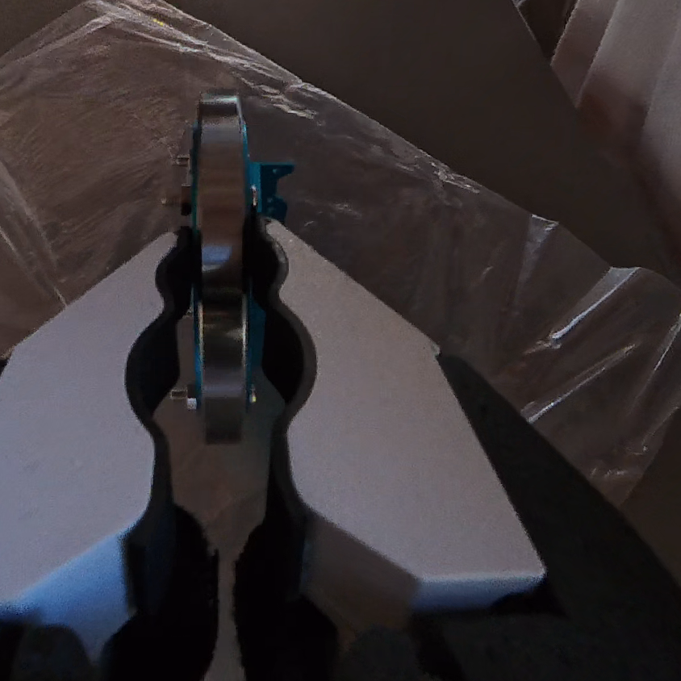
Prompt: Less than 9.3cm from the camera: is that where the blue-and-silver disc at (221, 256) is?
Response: No

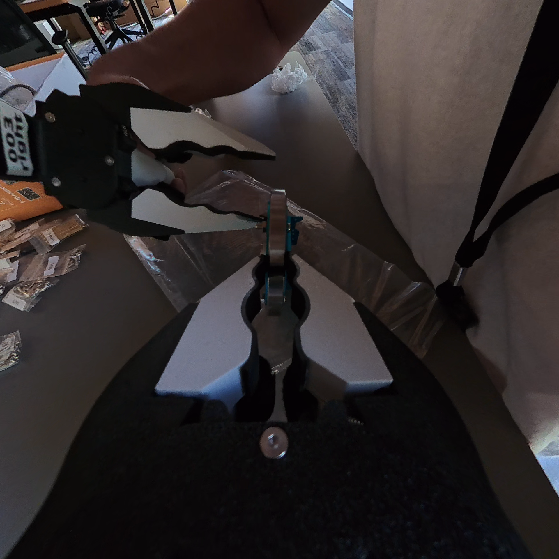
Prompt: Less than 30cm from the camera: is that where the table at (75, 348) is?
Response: Yes

